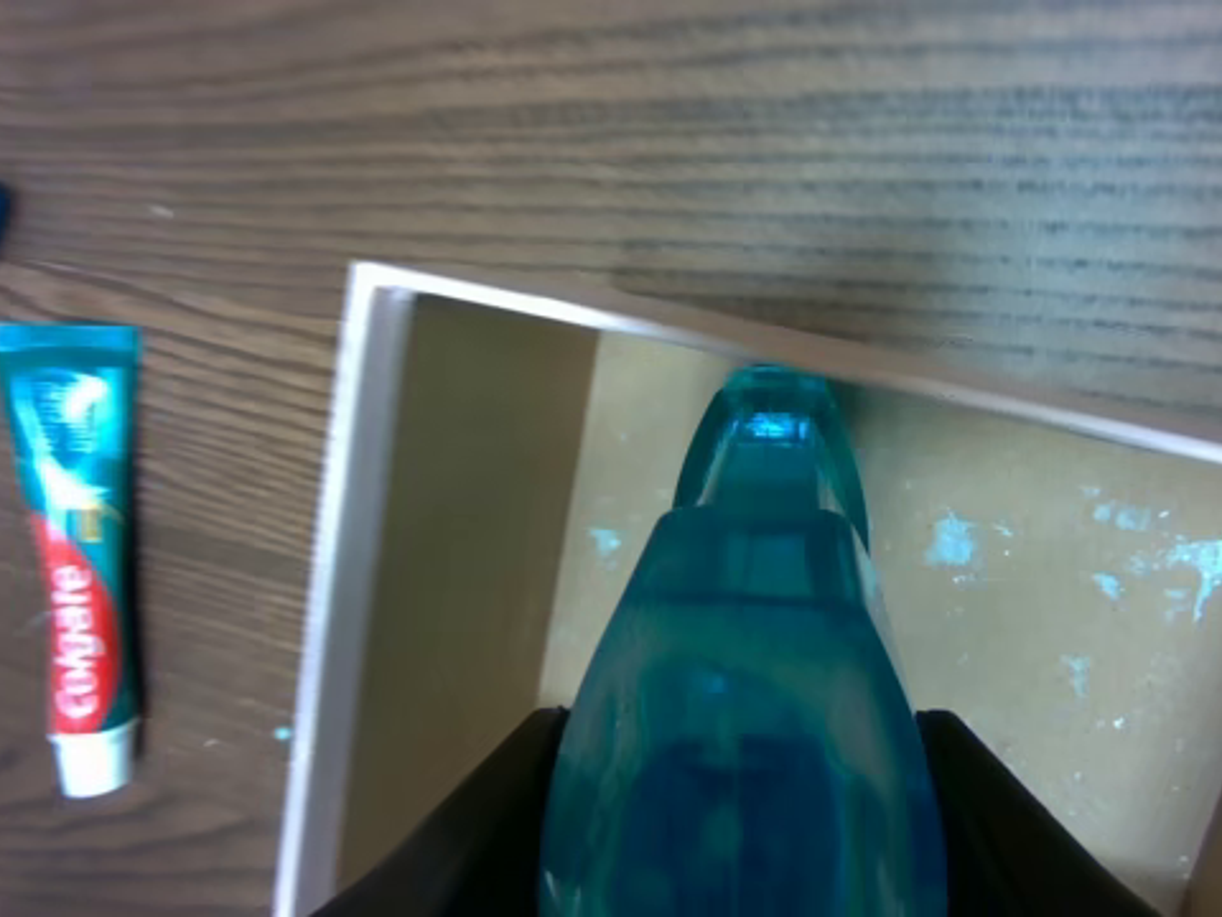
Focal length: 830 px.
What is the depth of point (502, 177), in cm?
21.9
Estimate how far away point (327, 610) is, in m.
0.129
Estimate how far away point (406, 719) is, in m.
0.158
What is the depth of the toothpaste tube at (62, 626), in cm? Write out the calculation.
Real size ≈ 14.4 cm
Opposite edges: (62, 327), (62, 790)
Size in the image = 790 - 327 = 463 px
Distance from the camera = focal length * real size / size in the image = 830 * 14.4 / 463 = 25.8 cm
